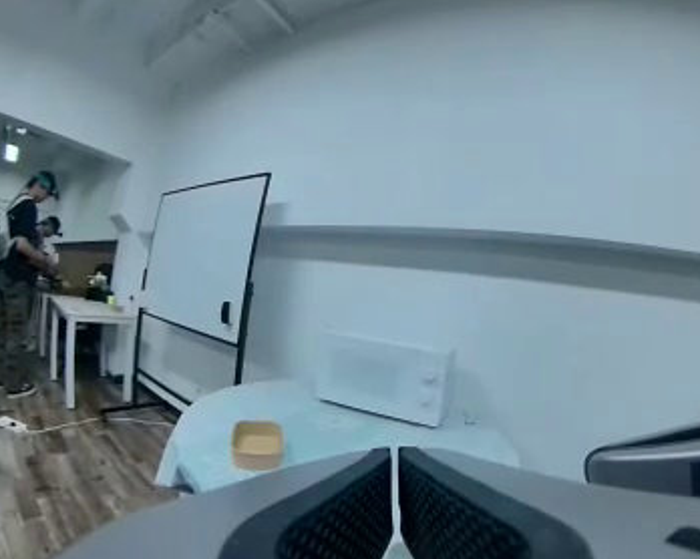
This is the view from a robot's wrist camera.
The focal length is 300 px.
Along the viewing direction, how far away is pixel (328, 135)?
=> The depth of pixel (328, 135) is 5.2 feet.
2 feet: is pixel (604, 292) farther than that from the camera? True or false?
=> true
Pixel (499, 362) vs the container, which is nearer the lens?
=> Of pixel (499, 362) and the container, the lower depth value goes to the container.
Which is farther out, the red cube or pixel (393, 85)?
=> I don't see the red cube anywhere in the frame.
